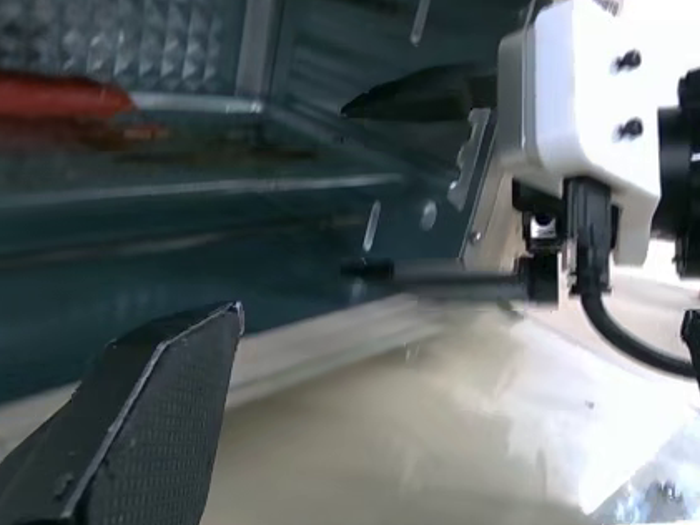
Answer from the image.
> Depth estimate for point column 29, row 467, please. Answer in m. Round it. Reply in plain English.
The camera sees point column 29, row 467 at a depth of 0.06 m.
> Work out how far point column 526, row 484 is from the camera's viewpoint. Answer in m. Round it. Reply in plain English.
From the viewpoint of this photo, point column 526, row 484 is 0.24 m away.
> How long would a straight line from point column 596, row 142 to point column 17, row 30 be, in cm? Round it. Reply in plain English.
The distance from point column 596, row 142 to point column 17, row 30 is 29 cm.
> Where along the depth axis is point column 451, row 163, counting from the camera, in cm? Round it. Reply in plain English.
Point column 451, row 163 appears at a camera distance of 37 cm.
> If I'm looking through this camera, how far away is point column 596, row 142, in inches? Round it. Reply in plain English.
The estimated depth of point column 596, row 142 from the camera is 7 in.
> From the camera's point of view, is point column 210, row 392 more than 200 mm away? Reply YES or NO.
NO.
